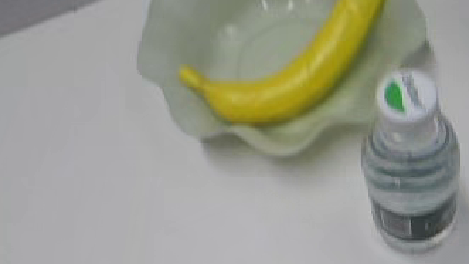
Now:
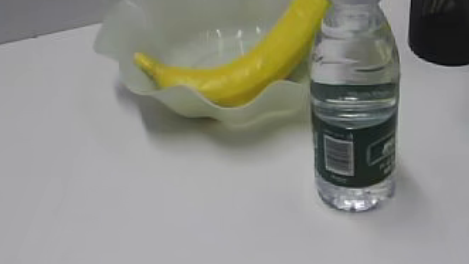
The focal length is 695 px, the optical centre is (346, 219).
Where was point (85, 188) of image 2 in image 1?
[153, 224]
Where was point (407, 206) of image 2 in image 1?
[468, 246]
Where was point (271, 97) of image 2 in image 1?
[325, 124]
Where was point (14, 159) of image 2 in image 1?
[83, 187]
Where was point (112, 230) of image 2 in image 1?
out of view
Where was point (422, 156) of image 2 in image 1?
out of view
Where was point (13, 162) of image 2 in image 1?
[82, 191]
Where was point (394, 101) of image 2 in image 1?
[453, 182]
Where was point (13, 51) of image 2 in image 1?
[58, 34]
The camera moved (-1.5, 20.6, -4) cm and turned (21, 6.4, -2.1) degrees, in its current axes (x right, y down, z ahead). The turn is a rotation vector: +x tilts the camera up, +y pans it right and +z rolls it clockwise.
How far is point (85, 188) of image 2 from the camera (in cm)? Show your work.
Match in image 1: (153, 224)
Lens distortion: small
With the camera's turn undone = (153, 224) rotated by (-21, -6.4, 2.1) degrees = (42, 488)
Disparity in y = 488 - 188 = 300 px
Pixels from centre = 488 - 219 = 269 px
Depth = (focal length * move down - pixels from centre * move ahead) / disparity = (695 * 20.6 - 269 * (-4)) / 300 = (14317 - (-1076)) / 300 = 15393 / 300 = 51.3 cm
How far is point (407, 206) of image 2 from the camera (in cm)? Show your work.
Match in image 1: (468, 246)
Lens distortion: small
With the camera's turn undone = (468, 246) rotated by (-21, -6.4, 2.1) degrees = (389, 519)
Disparity in y = 519 - 206 = 313 px
Pixels from centre = 519 - 219 = 300 px
Depth = (focal length * move down - pixels from centre * move ahead) / disparity = (695 * 20.6 - 300 * (-4)) / 313 = (14317 - (-1200)) / 313 = 15517 / 313 = 49.6 cm
